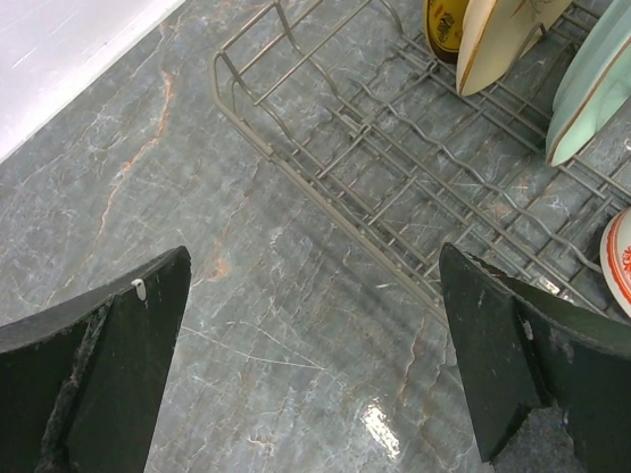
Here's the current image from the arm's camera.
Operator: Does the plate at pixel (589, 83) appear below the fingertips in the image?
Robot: No
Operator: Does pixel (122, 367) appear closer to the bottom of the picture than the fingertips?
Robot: Yes
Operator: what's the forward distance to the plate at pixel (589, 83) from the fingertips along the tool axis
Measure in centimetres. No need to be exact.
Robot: 11 cm
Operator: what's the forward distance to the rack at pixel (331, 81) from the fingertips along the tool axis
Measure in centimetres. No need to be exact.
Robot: 27 cm
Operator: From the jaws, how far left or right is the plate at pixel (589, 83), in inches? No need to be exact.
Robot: 5 in to the right
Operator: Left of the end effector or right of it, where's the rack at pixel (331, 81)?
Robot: Right
